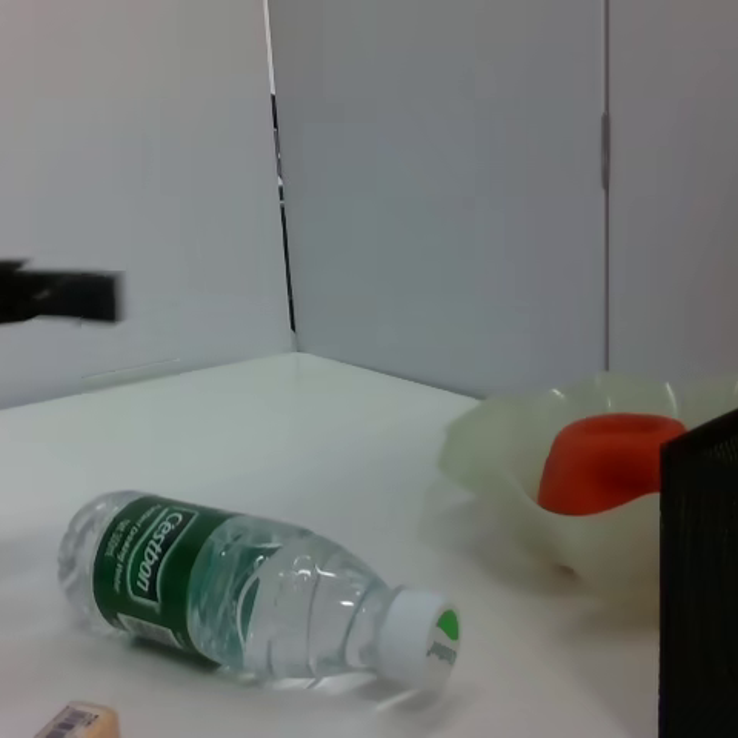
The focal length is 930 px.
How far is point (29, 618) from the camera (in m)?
0.442
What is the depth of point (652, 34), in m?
0.557
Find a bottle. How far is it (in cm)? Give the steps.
Position in the image: (249, 591)
Endpoints: (239, 676), (278, 521)
Size in the image = sqrt((278 - 239)^2 + (676 - 521)^2) = 160 px
Actual size: about 6.1 cm
Distance from the camera = focal length * actual size / size in the image = 930 * 6.1 / 160 = 35.5 cm
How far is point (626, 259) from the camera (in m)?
0.604
